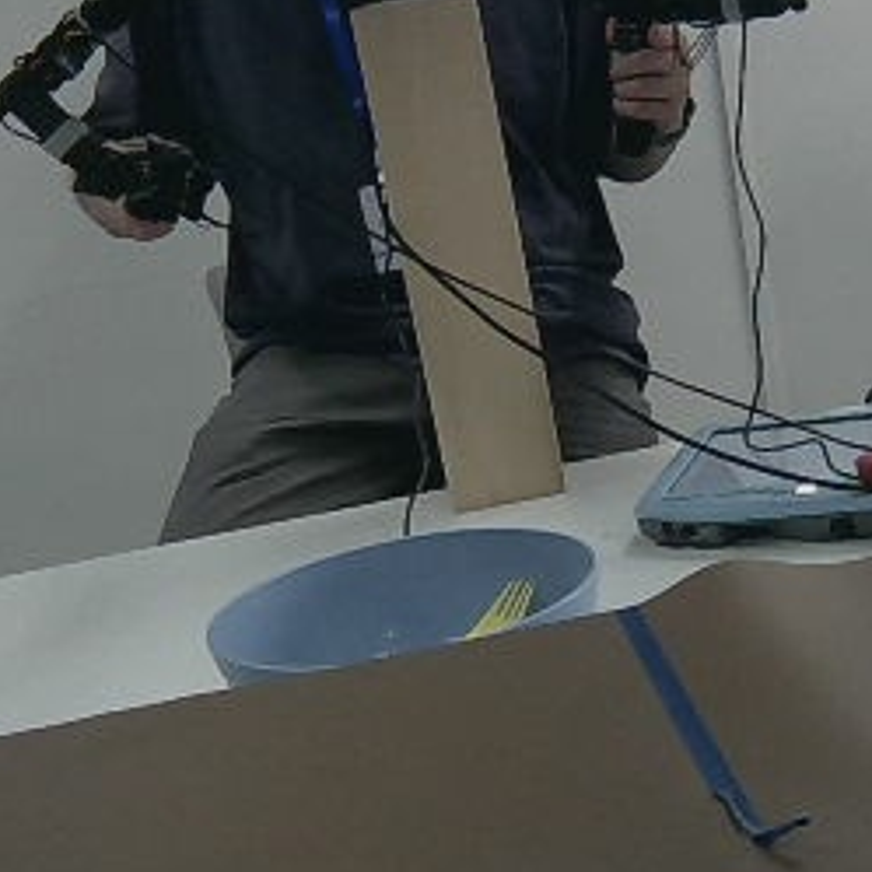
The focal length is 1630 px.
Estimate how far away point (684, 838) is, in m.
0.501
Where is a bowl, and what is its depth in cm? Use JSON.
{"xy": [397, 597], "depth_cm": 87.9}
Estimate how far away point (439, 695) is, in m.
0.649
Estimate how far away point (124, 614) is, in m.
1.187
